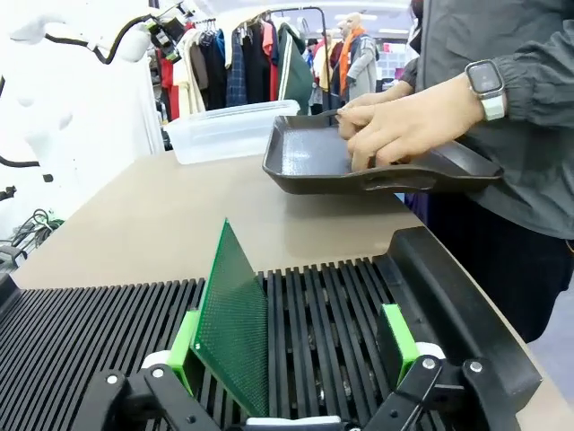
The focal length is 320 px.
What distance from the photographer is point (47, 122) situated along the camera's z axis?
2.314ft

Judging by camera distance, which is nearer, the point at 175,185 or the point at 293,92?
the point at 175,185

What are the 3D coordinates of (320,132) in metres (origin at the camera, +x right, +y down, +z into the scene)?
(0.061, -0.171, 0.587)

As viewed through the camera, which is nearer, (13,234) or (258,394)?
(258,394)

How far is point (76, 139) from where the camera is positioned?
87.1 cm

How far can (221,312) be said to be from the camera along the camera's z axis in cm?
15.7

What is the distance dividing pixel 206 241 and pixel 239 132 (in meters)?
0.395

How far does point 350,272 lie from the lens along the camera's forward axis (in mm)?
271

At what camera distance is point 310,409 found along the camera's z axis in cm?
15.8

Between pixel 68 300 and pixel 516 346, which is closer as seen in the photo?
pixel 516 346

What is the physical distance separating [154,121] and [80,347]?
7.294ft

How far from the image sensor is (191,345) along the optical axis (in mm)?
120

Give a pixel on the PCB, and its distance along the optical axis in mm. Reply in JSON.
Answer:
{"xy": [234, 332], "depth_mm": 164}

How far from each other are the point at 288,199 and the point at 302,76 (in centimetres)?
149.4

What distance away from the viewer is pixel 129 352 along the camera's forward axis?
20.5 cm

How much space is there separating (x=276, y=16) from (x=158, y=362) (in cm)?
220.3

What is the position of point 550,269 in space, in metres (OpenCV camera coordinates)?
(0.368, 0.065, 0.344)

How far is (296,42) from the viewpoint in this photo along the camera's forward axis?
173.6cm
